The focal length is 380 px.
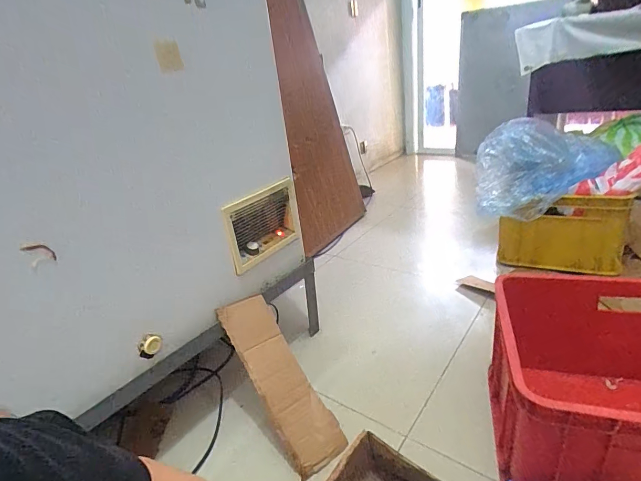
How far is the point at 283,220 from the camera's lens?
961 millimetres

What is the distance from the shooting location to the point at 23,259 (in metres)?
0.551

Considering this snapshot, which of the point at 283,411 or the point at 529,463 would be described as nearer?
the point at 529,463

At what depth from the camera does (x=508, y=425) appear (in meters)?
0.637

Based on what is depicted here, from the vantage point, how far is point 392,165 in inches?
103.20

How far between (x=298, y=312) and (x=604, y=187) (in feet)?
3.361

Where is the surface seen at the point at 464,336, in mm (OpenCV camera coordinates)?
(383, 255, 1013)

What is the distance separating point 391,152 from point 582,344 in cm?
191.8

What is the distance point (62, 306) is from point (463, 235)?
1.396 m

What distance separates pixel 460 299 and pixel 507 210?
0.304 meters

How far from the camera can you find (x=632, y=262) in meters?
1.195

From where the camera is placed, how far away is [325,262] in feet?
4.930

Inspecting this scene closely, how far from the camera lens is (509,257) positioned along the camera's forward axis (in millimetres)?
1295

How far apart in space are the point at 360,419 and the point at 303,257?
1.415 ft

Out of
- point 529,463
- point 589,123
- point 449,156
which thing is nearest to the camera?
point 529,463

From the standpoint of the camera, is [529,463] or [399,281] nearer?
[529,463]

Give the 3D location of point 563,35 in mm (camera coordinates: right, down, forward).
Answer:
(874, -735, 1376)

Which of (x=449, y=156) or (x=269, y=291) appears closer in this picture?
(x=269, y=291)

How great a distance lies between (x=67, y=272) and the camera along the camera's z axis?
0.592 m

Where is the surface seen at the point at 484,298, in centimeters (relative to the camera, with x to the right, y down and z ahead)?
(49.5, 17.5, 115.5)

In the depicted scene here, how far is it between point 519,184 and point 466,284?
34.5 cm

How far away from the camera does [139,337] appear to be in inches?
27.61

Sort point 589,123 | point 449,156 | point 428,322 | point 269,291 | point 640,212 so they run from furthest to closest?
point 449,156 → point 589,123 → point 640,212 → point 428,322 → point 269,291
